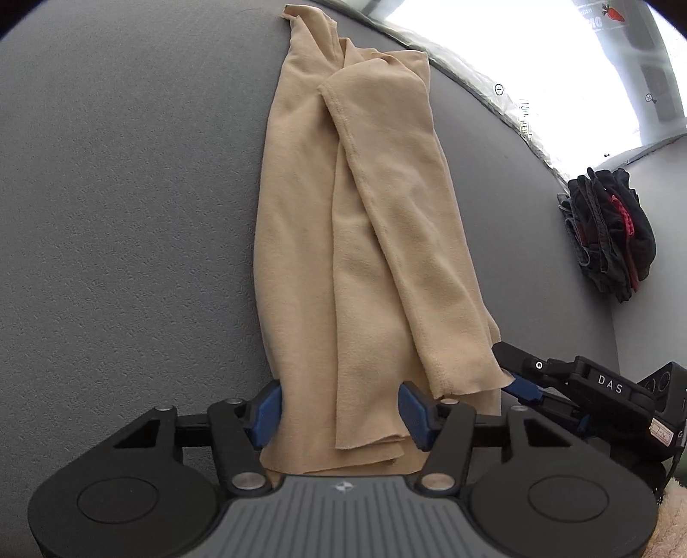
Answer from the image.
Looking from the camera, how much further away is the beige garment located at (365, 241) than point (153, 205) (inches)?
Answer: 2.0in
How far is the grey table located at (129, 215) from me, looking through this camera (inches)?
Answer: 5.5in
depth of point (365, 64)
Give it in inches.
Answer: 10.0in
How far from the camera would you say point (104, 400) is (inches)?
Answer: 4.4in
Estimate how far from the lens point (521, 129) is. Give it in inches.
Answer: 25.4in
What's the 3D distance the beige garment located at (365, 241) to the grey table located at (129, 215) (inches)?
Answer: 5.6in
